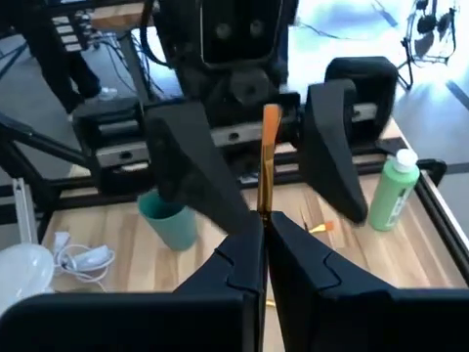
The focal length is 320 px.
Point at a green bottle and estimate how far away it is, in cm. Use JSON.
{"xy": [394, 199], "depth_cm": 49.3}
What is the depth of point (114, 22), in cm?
140.1
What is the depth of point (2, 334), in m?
0.034
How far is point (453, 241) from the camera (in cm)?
52.3
